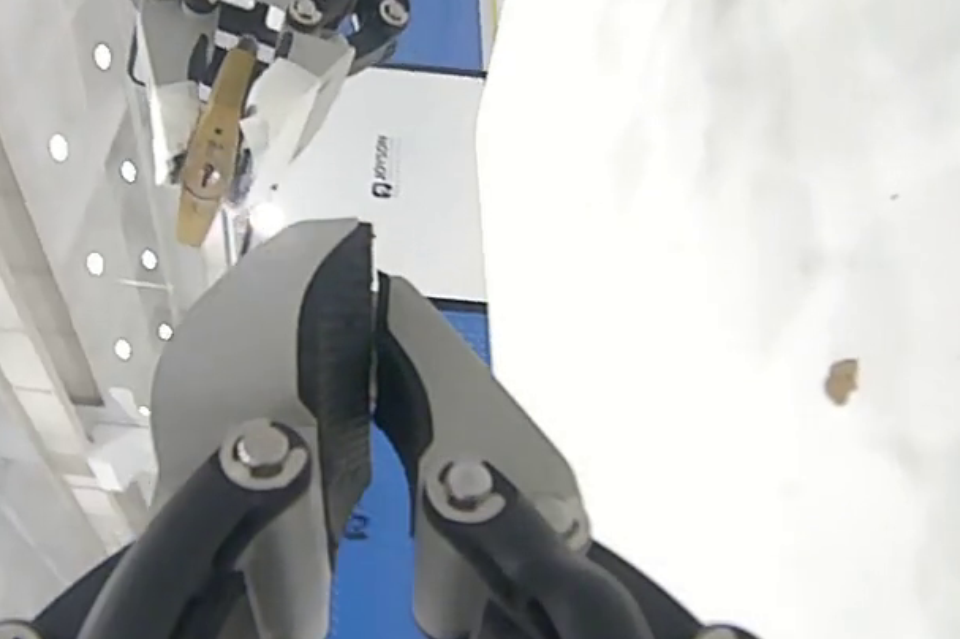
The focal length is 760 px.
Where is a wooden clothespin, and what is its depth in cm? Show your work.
Pixel: (206, 157)
Opposite edges: (190, 246), (245, 48)
Apparent size = sqrt((245 - 190)**2 + (246 - 48)**2) = 205 px
Actual size ~ 5.3 cm
Distance from the camera = focal length * actual size / apparent size = 760 * 5.3 / 205 = 19.6 cm
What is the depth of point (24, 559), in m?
5.329
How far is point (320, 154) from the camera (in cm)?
326.7
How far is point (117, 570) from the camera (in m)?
0.079
